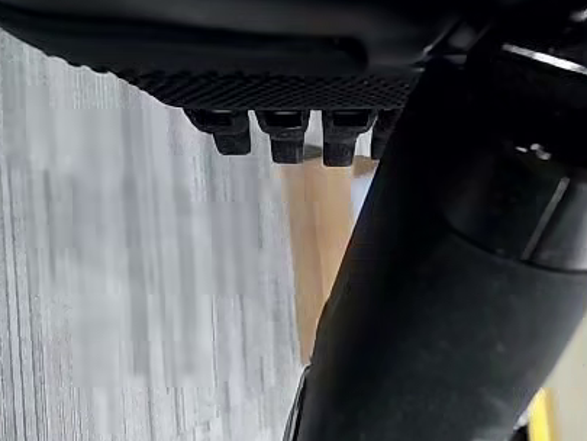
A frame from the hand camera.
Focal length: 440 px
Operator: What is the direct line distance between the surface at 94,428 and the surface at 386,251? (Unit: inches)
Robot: 31.0 inches
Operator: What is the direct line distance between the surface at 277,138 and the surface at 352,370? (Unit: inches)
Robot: 4.0 inches
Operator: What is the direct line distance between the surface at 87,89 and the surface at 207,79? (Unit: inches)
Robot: 28.5 inches
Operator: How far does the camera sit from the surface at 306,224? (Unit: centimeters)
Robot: 106.4 centimeters
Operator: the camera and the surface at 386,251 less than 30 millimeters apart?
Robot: No
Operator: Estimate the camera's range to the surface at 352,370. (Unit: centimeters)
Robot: 7.3 centimeters
